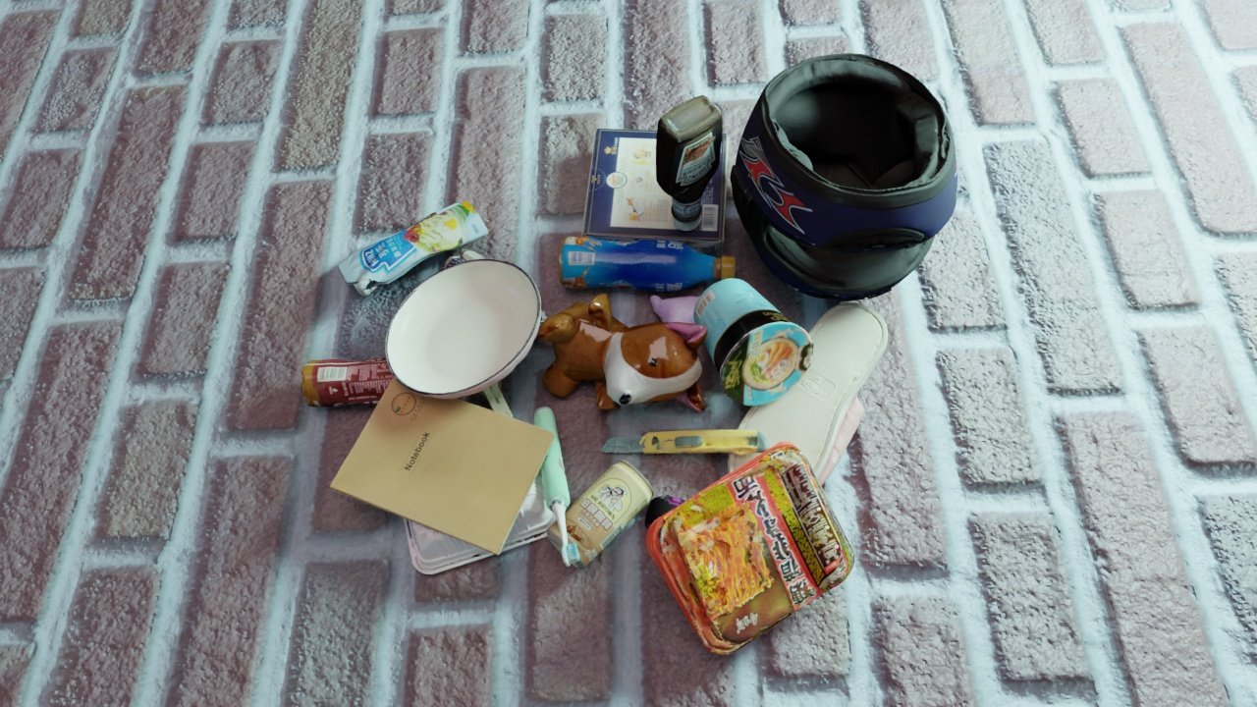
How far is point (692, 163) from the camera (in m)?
1.034
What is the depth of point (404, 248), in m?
1.152
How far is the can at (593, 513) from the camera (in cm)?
98.2
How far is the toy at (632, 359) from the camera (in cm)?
103.2
